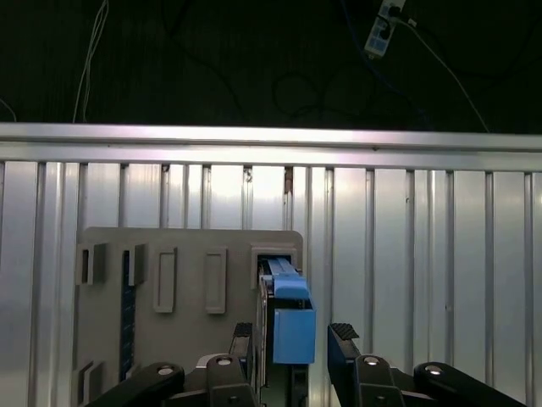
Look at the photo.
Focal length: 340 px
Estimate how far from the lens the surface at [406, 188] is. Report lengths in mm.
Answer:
332 mm
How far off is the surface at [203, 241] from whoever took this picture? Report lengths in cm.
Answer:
31 cm
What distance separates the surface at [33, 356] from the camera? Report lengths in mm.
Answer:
315 mm
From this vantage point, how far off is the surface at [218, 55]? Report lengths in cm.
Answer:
118 cm
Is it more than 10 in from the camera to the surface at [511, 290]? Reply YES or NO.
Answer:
YES
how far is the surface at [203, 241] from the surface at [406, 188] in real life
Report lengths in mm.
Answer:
204 mm
